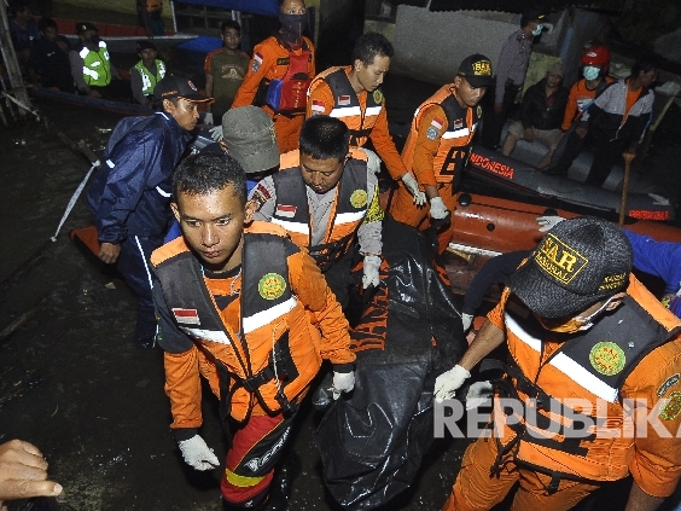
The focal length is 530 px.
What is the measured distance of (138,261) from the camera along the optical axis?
399 centimetres

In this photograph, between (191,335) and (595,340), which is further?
(191,335)

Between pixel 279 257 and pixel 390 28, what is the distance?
33.3 feet

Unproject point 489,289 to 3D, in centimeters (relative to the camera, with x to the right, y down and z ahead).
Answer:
(109, 25, 384)

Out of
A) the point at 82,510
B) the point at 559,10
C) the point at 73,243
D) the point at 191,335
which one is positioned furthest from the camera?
the point at 559,10

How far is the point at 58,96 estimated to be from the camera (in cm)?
814

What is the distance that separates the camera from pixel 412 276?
3.56 metres

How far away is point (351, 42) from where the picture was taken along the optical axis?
43.3 feet

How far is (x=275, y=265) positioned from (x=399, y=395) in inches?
43.0

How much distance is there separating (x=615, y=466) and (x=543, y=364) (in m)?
0.58

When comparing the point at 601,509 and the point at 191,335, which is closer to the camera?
the point at 191,335

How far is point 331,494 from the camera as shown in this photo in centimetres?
316

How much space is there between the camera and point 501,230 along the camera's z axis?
5029 millimetres

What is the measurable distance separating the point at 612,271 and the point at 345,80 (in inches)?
132

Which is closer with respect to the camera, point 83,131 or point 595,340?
point 595,340

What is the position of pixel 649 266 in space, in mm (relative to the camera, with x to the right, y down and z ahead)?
(1915, 67, 3213)

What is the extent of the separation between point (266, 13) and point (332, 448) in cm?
1006

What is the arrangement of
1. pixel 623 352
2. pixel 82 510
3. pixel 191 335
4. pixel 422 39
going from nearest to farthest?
pixel 623 352, pixel 191 335, pixel 82 510, pixel 422 39

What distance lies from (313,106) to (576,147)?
4.00 metres

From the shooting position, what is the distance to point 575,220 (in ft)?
6.61

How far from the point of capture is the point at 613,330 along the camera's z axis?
83.0 inches

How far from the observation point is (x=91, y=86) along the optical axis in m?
8.18

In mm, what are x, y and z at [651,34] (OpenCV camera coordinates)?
(6595, -4684, 10894)
